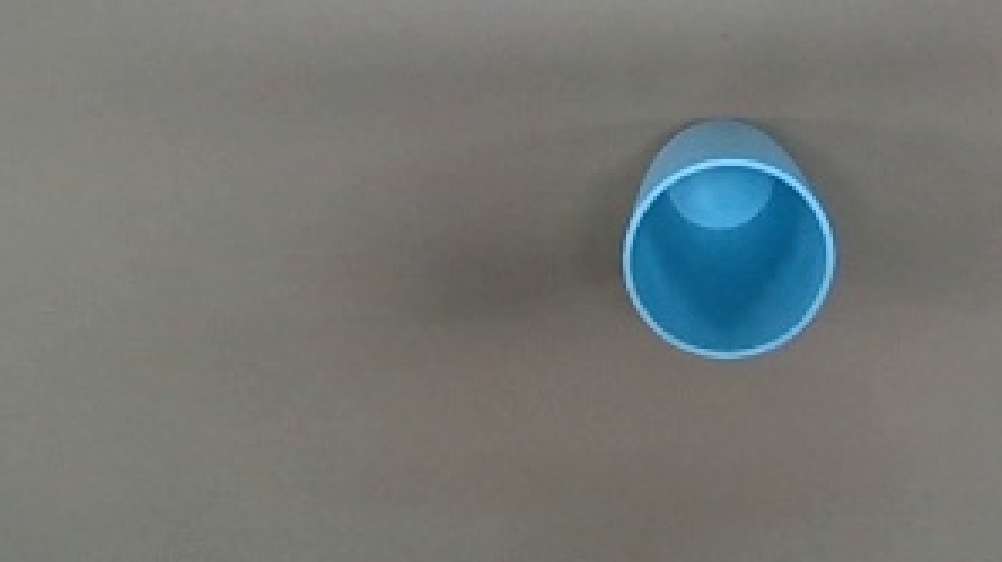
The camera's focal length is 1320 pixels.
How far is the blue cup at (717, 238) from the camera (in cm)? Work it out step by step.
Actual span ≈ 8.5 cm
Opposite edges: (650, 171), (803, 324)
Apparent span = √((803 − 650)² + (324 − 171)²) = 216 px
Distance from the camera = focal length × actual span / apparent span = 1320 × 8.5 / 216 = 51.9 cm
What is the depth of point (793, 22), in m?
0.56
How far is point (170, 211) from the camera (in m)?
0.58
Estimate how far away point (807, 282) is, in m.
0.52
